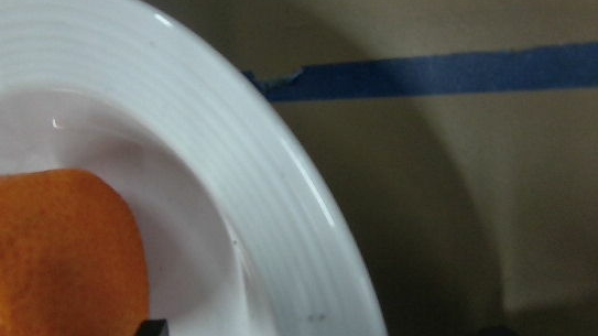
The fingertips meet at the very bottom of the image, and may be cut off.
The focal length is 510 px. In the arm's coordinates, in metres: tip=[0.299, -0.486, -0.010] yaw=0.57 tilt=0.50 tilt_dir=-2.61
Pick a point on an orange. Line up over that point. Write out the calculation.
Orange: pixel (37, 274)
Where the gripper would land: (321, 327)
Error right in the picture ~ -0.051 m
Error up in the picture ~ 0.028 m
Picture right, in the arm's axes = (cos(yaw), sin(yaw)) = (cos(0.57), sin(0.57)) = (0.842, 0.540)
Picture up, in the arm's axes = (-sin(yaw), cos(yaw)) = (-0.540, 0.842)
Move = error right * picture right + error up * picture up = -0.051 * (0.842, 0.540) + 0.028 * (-0.540, 0.842) = (-0.058, -0.004) m
Goal = tip + move = (0.299, -0.486) + (-0.058, -0.004) = (0.241, -0.490) m
Distance to move = sqrt((-0.058)**2 + (-0.004)**2) = 0.058 m
Lined up to begin with (within 0.02 m)? 0.058 >= 0.02, so no
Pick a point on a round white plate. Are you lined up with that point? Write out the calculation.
Round white plate: pixel (55, 72)
Where the gripper would land: (321, 327)
Error right in the picture ~ -0.067 m
Error up in the picture ~ 0.080 m
Picture right, in the arm's axes = (cos(yaw), sin(yaw)) = (cos(0.57), sin(0.57)) = (0.842, 0.540)
Picture up, in the arm's axes = (-sin(yaw), cos(yaw)) = (-0.540, 0.842)
Move = error right * picture right + error up * picture up = -0.067 * (0.842, 0.540) + 0.080 * (-0.540, 0.842) = (-0.100, 0.031) m
Goal = tip + move = (0.299, -0.486) + (-0.100, 0.031) = (0.199, -0.455) m
Distance to move = sqrt((-0.100)**2 + 0.031**2) = 0.105 m
Lined up (within 0.02 m)? 0.105 >= 0.02, so no
